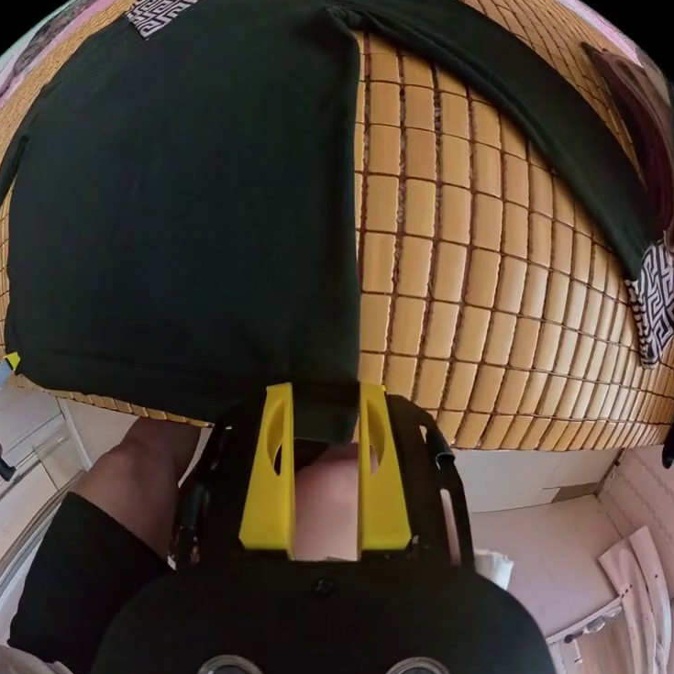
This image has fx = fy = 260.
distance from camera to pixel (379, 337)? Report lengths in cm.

16.7 cm.

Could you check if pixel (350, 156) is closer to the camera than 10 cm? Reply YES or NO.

NO.

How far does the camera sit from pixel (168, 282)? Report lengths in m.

0.154 m.

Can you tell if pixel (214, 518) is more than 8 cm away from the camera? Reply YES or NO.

NO.

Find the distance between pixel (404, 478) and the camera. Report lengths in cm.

6.8 cm.

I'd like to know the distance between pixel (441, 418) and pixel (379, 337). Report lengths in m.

0.080 m.

